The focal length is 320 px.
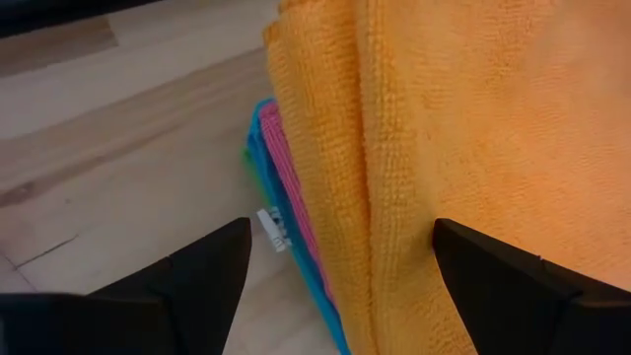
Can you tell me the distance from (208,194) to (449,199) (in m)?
0.107

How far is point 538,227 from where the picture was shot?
0.491 ft

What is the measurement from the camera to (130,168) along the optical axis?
5.56 inches

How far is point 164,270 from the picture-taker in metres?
0.068

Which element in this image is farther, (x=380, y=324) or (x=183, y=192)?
(x=183, y=192)

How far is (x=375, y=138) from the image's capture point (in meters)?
0.095

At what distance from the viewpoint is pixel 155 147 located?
0.476 feet

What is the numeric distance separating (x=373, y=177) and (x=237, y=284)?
51 millimetres

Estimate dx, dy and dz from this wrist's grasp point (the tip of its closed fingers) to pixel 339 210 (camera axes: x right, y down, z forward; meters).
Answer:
(-0.003, -0.010, -0.009)

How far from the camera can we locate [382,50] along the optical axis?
0.089 metres

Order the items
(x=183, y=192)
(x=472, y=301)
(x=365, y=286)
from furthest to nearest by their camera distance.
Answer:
(x=183, y=192) → (x=365, y=286) → (x=472, y=301)

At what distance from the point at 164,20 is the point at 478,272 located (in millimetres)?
165

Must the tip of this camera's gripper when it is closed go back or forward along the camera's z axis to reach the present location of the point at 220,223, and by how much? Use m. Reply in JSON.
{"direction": "forward", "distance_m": 0.044}

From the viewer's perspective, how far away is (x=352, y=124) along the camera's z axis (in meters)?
0.096

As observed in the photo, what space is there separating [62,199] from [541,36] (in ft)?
0.757

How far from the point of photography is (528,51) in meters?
0.151

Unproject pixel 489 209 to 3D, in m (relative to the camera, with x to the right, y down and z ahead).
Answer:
(0.074, 0.013, 0.138)

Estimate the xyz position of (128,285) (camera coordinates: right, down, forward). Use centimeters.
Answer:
(-3.7, 2.0, 6.1)

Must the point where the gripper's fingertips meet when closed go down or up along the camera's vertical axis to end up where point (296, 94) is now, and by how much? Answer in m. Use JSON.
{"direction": "up", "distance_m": 0.045}

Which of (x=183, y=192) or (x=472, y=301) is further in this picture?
(x=183, y=192)

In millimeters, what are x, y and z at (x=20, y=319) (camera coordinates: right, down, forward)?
(-32, 15, 34)

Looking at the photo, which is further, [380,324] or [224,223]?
[224,223]

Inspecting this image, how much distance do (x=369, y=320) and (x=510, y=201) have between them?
8.6cm

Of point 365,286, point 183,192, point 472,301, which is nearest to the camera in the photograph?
point 472,301

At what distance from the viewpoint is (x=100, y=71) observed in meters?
0.138

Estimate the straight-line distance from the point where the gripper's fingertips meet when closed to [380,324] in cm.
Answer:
3.3

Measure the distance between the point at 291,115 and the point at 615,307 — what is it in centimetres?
8.4
